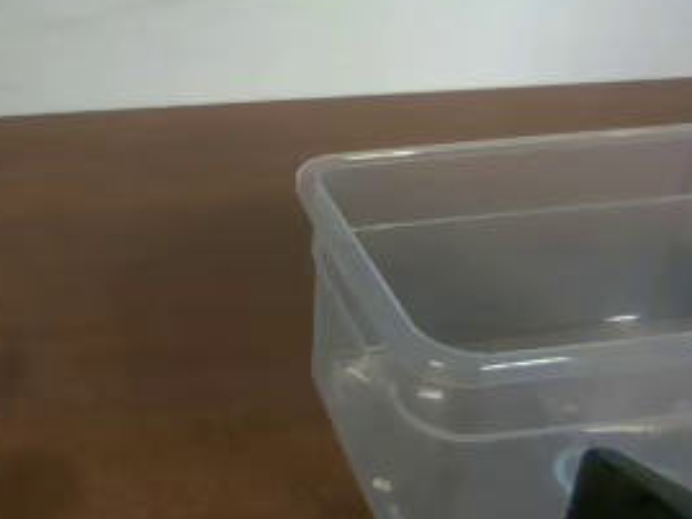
**Question:** From this vantage point, how far off is pixel (x=96, y=378)? Answer in m. Round it.
**Answer:** About 0.36 m

**Question:** At what distance from the camera does pixel (x=250, y=1) appear? Answer in m. Round it.
**Answer:** About 0.59 m

**Question:** From the camera's viewpoint, is pixel (x=384, y=75) closer in than pixel (x=189, y=353)?
**Answer:** No

**Question:** Give me the depth of pixel (x=204, y=150). Answer in m. Round it.
**Answer:** About 0.55 m

**Question:** is pixel (x=37, y=443) more distant from the lens than pixel (x=83, y=199)
**Answer:** No

